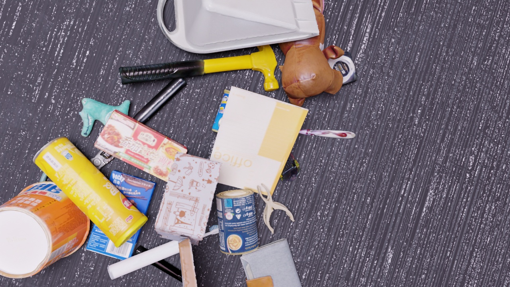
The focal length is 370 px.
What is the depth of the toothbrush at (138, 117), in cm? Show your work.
Edge pixels: (102, 155), (183, 78)
Actual span across the view ≈ 21.5 cm
Span in the image = √((183 - 102)² + (155 - 78)²) = 112 px
Depth = focal length × actual span / span in the image = 370 × 21.5 / 112 = 71.0 cm
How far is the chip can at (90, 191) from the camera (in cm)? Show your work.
Edge pixels: (44, 144), (133, 234)
Actual span across the view ≈ 22.5 cm
Span in the image = √((133 - 44)² + (234 - 144)²) = 127 px
Depth = focal length × actual span / span in the image = 370 × 22.5 / 127 = 65.6 cm
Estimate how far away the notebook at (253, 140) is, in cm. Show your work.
Edge pixels: (267, 96), (238, 188)
Actual span across the view ≈ 18.2 cm
Span in the image = √((267 - 238)² + (188 - 96)²) = 96 px
Depth = focal length × actual span / span in the image = 370 × 18.2 / 96 = 70.1 cm
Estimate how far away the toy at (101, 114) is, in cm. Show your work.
Edge pixels: (79, 113), (128, 113)
Actual span across the view ≈ 9.4 cm
Span in the image = 128 - 79 = 49 px
Depth = focal length × actual span / span in the image = 370 × 9.4 / 49 = 71.0 cm
